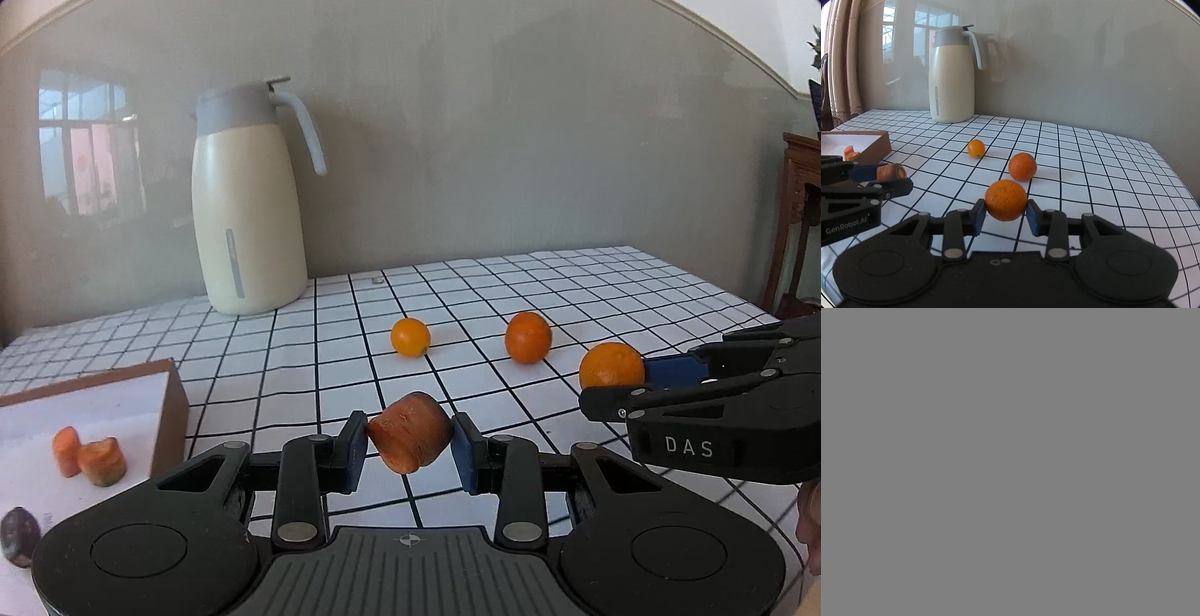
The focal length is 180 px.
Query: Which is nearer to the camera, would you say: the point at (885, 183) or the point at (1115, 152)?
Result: point at (885, 183)
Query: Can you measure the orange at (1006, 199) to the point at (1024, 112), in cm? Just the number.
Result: 43.2
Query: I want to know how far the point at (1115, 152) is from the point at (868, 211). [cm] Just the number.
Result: 46.4
